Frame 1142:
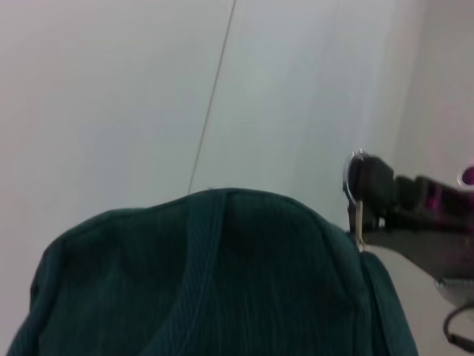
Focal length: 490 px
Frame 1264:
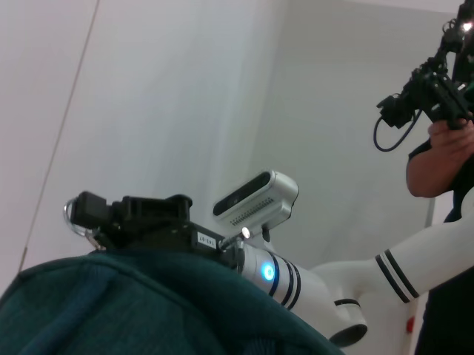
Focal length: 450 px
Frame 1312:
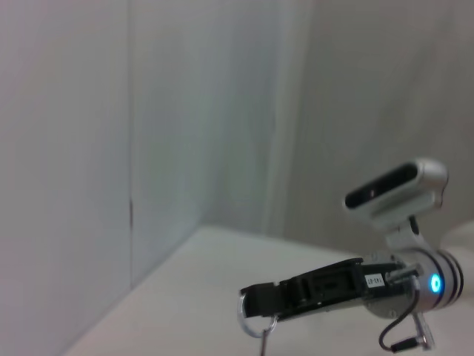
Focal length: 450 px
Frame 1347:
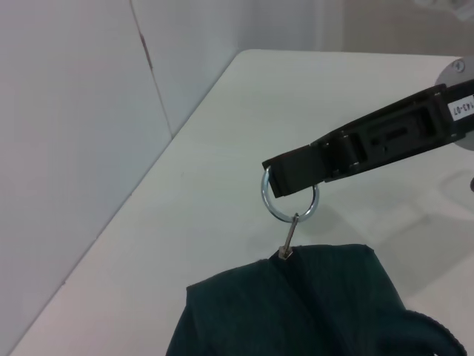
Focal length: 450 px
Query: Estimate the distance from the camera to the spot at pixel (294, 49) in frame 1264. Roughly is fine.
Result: ~159 cm
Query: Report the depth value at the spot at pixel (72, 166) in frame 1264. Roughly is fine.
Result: ~67 cm
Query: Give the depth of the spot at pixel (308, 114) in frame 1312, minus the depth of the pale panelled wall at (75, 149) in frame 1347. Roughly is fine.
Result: 99 cm
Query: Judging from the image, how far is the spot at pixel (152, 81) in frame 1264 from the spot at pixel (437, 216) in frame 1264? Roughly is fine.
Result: ~106 cm
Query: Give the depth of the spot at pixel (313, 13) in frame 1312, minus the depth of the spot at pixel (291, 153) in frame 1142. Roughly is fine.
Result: 48 cm
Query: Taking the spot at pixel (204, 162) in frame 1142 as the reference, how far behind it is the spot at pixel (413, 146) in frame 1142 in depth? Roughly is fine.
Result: ~79 cm
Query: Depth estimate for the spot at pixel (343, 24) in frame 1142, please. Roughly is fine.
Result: ~95 cm
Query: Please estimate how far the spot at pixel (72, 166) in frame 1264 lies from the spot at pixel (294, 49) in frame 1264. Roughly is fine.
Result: ~111 cm
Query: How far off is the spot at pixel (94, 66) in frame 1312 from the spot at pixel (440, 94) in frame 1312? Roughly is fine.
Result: ~116 cm
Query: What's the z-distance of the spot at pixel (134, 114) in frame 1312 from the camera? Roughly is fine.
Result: ~58 cm
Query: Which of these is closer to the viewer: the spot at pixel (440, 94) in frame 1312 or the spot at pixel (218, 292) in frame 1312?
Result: the spot at pixel (218, 292) in frame 1312
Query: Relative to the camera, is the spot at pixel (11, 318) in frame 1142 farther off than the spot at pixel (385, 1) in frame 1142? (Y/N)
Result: N
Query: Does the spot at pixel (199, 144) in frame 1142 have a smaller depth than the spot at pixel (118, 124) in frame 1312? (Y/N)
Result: N
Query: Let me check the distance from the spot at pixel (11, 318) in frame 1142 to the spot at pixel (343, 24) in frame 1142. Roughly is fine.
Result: ~78 cm
